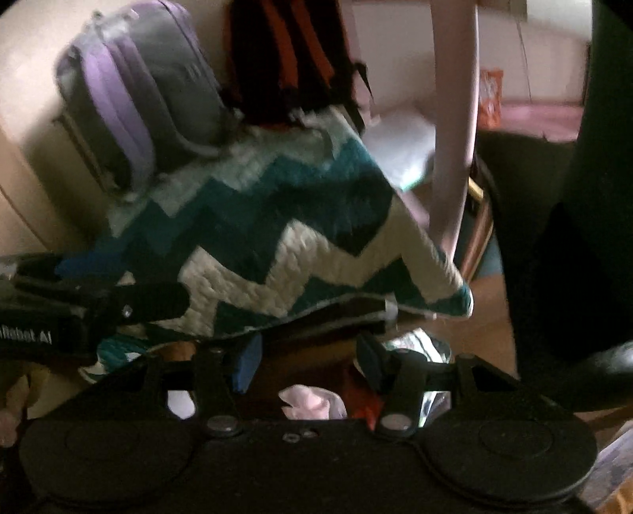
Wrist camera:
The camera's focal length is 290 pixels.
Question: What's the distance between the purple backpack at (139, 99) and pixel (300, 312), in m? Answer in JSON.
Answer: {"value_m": 0.508}

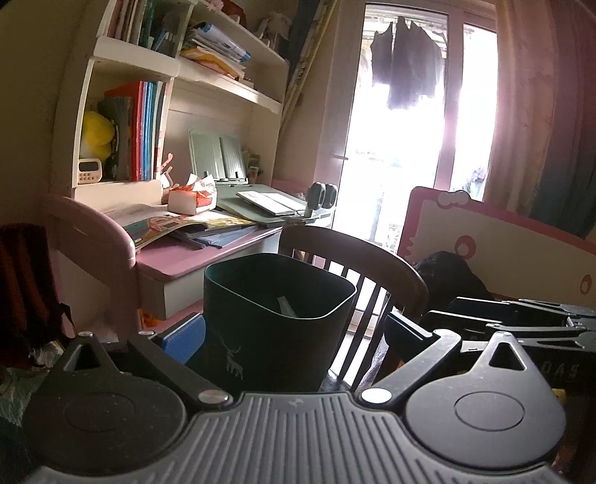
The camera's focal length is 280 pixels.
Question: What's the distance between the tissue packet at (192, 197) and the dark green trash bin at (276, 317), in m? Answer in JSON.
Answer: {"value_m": 0.444}

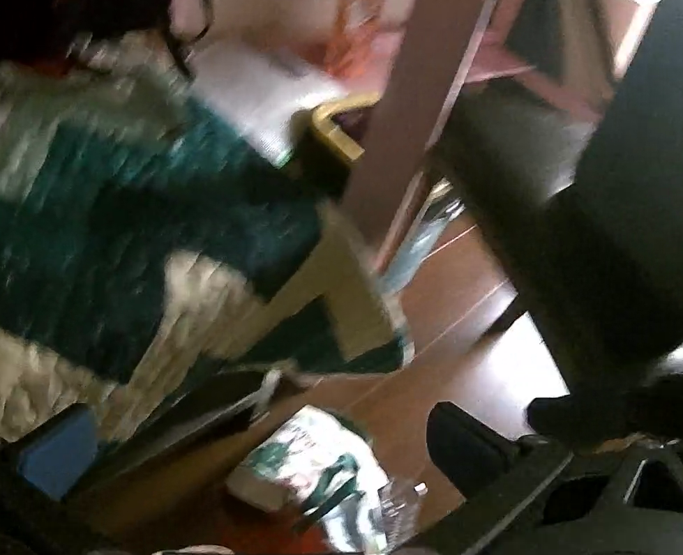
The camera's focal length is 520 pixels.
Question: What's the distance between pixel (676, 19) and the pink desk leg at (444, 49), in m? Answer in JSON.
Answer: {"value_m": 0.203}

